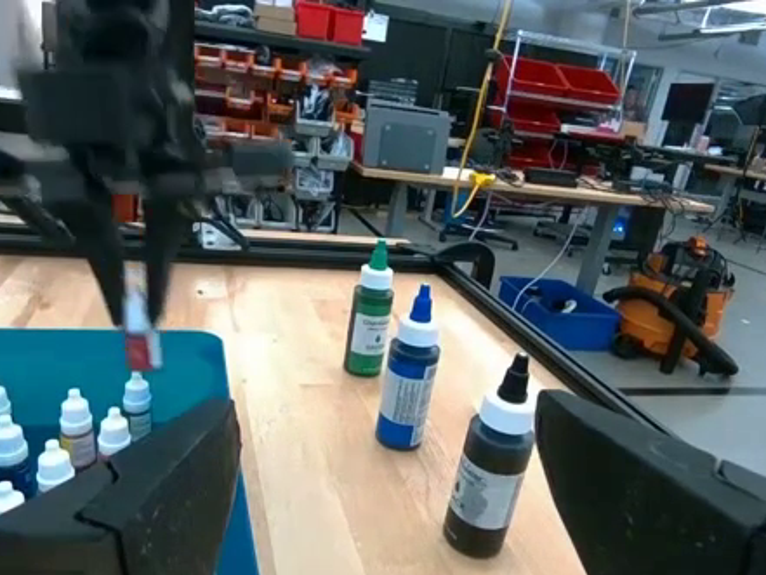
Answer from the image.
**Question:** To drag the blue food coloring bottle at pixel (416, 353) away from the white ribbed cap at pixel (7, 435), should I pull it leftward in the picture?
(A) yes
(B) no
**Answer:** B

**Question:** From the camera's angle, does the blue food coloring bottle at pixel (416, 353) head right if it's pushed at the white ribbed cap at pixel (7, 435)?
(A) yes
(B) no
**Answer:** B

